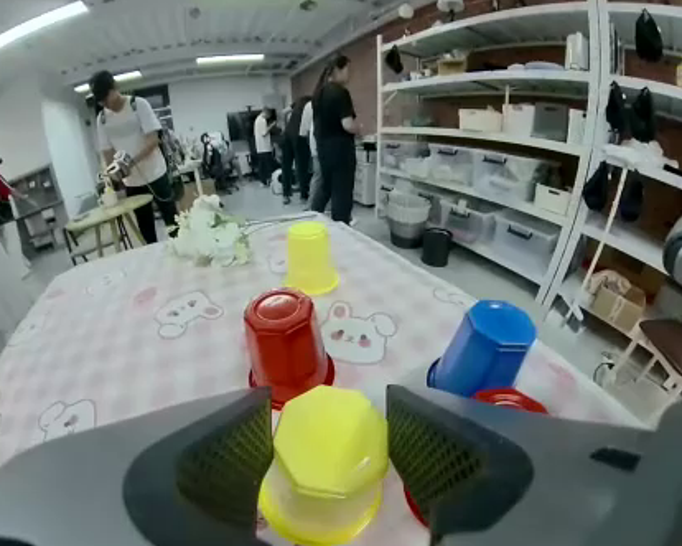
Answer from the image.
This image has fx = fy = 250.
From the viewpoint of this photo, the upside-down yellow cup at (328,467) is 8 centimeters away.
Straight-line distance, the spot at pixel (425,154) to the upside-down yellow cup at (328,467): 241 centimeters.
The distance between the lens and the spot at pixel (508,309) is 16 centimeters.
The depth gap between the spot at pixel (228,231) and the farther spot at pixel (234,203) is 335 centimeters.
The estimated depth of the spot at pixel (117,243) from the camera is 118 centimeters.
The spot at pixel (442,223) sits 203 centimeters from the camera.
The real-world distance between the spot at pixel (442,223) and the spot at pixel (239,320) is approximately 208 centimeters.
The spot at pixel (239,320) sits 26 centimeters from the camera.
